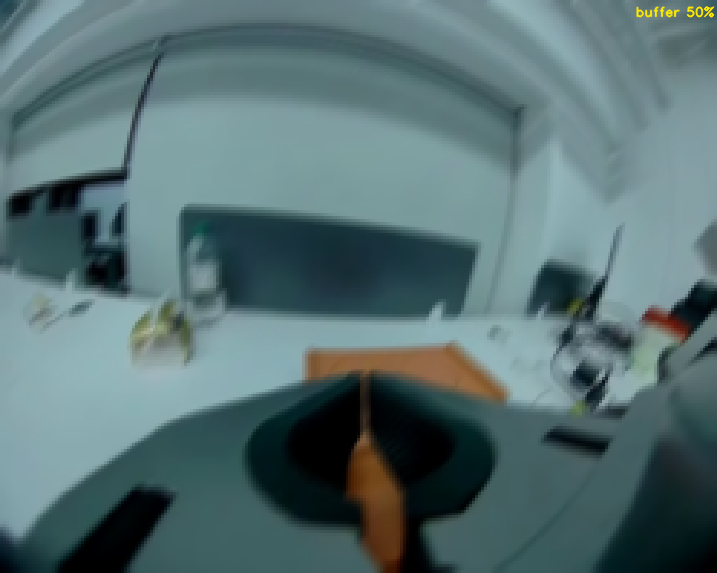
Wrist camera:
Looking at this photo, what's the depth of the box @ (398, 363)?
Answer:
Approximately 0.289 m.
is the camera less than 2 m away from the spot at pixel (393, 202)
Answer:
Yes.
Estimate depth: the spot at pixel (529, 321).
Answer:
Around 0.702 m.
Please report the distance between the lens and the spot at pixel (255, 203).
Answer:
0.648 m, roughly.
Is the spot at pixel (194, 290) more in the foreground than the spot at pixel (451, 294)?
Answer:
Yes.
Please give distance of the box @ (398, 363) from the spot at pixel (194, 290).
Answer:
I'd say 0.433 m.
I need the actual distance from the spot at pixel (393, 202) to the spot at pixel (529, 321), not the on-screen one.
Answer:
It's about 0.761 m.
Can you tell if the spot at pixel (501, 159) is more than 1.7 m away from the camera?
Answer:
No.
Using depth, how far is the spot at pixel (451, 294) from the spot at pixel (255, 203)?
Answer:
Looks like 0.740 m.
